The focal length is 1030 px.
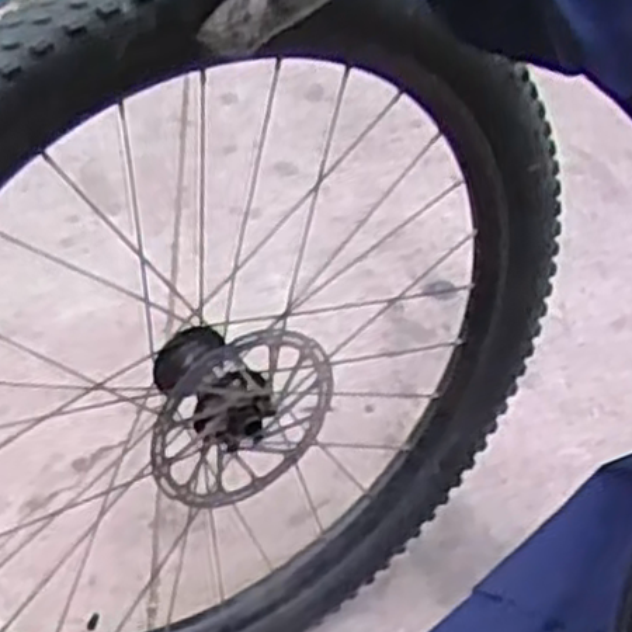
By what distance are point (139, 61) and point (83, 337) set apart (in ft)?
2.146

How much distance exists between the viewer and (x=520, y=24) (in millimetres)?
530

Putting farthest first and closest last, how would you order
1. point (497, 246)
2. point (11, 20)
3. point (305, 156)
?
1. point (305, 156)
2. point (497, 246)
3. point (11, 20)

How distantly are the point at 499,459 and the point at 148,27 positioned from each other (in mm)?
723

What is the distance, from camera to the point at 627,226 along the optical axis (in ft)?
4.496

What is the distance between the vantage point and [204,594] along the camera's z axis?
1.046 meters

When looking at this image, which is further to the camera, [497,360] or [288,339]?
[497,360]

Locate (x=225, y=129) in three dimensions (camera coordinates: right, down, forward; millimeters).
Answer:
(-120, -245, 1355)

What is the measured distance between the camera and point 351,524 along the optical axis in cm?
96.7

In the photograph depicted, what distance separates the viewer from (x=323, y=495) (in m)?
1.085

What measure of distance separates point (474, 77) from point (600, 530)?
1.289 feet

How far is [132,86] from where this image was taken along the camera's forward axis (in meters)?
0.588

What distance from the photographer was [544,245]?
0.869m

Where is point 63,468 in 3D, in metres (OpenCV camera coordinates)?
(-0.270, 0.164, 1.086)

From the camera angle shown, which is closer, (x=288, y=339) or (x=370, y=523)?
(x=288, y=339)

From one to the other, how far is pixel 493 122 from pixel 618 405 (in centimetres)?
52.7

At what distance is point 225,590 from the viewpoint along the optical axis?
1.051 meters

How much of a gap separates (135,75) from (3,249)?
27.23 inches

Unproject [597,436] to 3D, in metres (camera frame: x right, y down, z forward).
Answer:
(0.306, 0.132, 1.180)

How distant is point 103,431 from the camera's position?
1.103 metres

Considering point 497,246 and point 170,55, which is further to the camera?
point 497,246

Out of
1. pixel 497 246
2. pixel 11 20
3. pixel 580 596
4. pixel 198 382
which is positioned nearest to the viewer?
pixel 580 596

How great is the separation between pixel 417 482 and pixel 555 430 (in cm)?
25.6
